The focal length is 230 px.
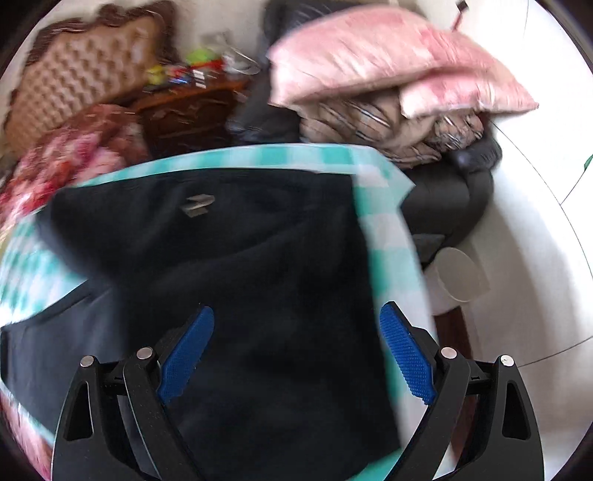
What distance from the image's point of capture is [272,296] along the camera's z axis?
0.187m

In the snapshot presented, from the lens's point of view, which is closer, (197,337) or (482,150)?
(197,337)

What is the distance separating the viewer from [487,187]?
0.540 meters

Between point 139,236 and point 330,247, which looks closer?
point 330,247

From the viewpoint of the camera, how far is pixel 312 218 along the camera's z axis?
0.736 ft

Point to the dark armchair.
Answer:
[463, 185]

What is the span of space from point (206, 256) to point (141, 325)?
96 mm

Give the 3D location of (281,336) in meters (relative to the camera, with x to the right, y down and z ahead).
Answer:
(-0.013, 0.071, 0.171)

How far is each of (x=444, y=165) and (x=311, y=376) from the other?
0.682 metres

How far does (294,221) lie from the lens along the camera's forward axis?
0.225 m

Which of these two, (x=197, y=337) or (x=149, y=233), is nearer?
(x=197, y=337)

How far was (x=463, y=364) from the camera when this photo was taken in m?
0.060

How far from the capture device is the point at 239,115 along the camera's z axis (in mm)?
496

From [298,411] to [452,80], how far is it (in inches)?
26.90

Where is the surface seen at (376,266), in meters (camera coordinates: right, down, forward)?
(0.081, 0.021, 0.230)

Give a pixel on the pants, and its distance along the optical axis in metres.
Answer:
[241,278], 0.193 metres

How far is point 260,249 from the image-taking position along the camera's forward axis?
0.208 metres

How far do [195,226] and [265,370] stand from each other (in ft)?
0.570

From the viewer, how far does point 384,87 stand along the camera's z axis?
413 millimetres
